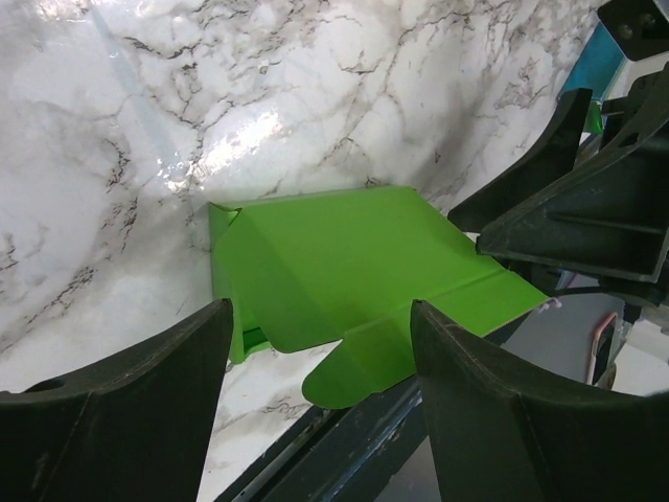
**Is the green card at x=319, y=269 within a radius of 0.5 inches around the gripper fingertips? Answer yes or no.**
no

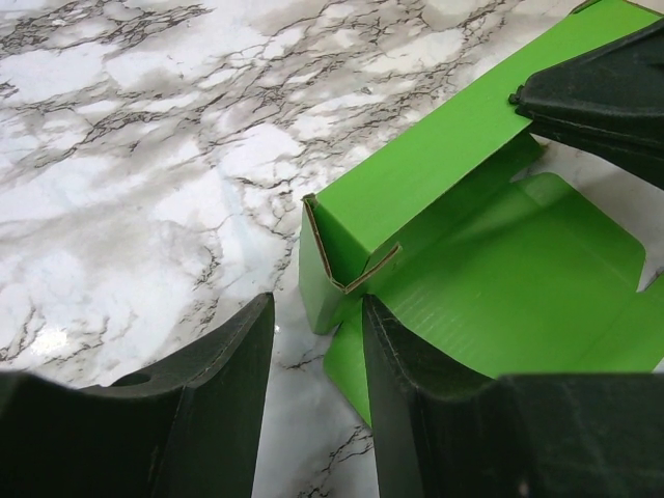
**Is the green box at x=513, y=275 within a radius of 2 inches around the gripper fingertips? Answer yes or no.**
no

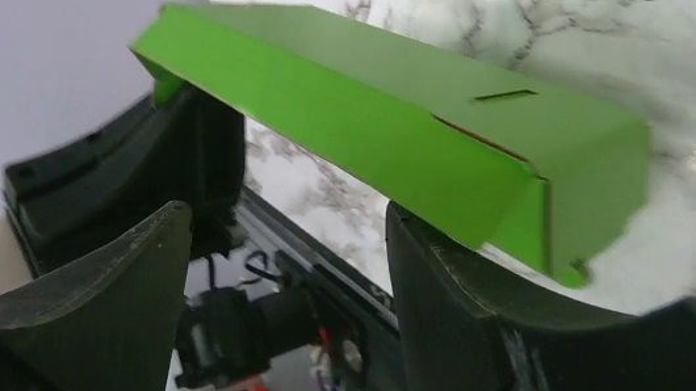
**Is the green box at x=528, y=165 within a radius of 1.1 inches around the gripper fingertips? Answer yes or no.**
no

